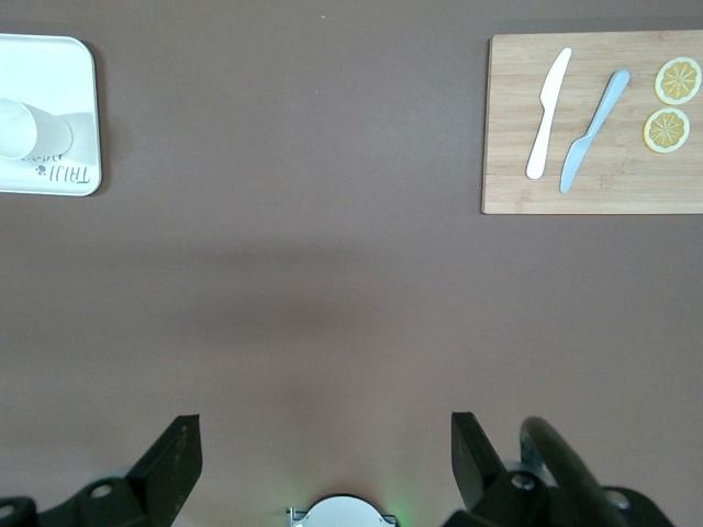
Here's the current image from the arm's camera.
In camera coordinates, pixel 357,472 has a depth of 711 mm.
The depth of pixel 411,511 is 721 mm.
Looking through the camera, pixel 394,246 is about 636 mm away.
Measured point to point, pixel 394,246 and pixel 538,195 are 216 mm apart.
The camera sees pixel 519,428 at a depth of 682 mm.
